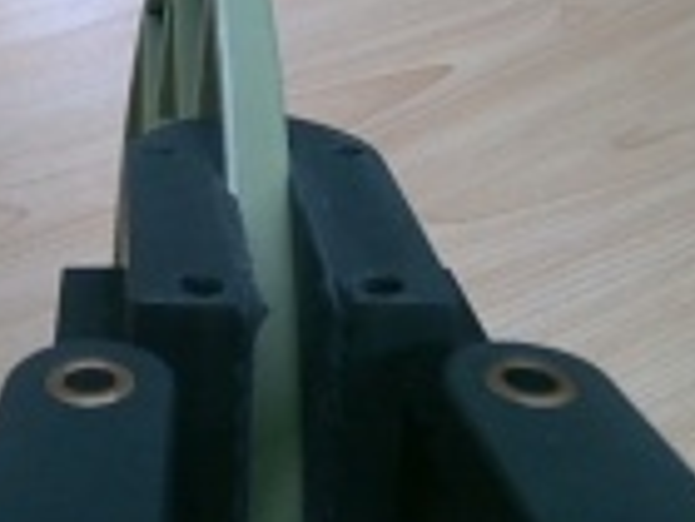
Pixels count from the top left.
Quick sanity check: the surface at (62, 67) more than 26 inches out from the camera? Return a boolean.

false

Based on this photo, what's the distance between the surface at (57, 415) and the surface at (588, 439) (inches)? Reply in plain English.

The distance is about 1.3 inches.

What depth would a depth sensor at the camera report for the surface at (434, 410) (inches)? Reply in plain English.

That's 3.1 inches.

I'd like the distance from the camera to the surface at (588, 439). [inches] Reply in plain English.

Approximately 2.9 inches.

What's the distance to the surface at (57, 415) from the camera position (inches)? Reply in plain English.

Depth: 2.7 inches.

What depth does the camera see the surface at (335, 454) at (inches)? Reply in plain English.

About 3.3 inches from the camera.

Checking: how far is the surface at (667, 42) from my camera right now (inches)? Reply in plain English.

The surface at (667, 42) sits about 17.7 inches away.

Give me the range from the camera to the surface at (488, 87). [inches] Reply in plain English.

15.7 inches or so.

